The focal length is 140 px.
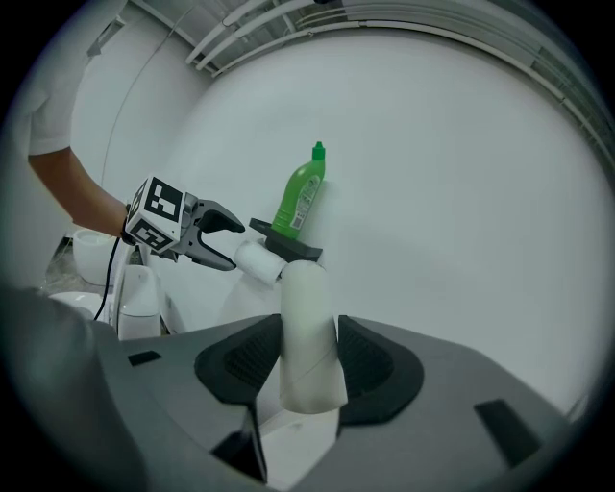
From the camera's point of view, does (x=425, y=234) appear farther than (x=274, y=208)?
No

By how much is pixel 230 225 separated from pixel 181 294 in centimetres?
73.5

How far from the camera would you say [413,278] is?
25.9cm

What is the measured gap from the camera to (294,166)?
0.40 metres

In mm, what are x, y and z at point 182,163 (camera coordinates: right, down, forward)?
(-998, -631, 840)

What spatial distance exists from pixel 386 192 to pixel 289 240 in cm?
24.2

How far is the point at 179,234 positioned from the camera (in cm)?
16.0

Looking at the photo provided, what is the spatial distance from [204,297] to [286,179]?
59.0 centimetres

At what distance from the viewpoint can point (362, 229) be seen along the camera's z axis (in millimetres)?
314

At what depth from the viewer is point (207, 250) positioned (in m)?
0.21

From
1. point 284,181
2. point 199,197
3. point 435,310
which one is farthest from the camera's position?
point 199,197

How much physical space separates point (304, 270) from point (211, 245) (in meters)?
0.57

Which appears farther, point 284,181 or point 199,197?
point 199,197

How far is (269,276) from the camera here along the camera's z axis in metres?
0.28

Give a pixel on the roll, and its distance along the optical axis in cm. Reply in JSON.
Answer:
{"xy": [258, 262], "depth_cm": 28.9}

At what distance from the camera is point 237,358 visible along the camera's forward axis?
0.190 feet

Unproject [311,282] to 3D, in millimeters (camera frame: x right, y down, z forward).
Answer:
(2, 29, 108)

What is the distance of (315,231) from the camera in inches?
14.10

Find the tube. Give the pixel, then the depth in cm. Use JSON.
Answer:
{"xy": [308, 331], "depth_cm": 9.5}
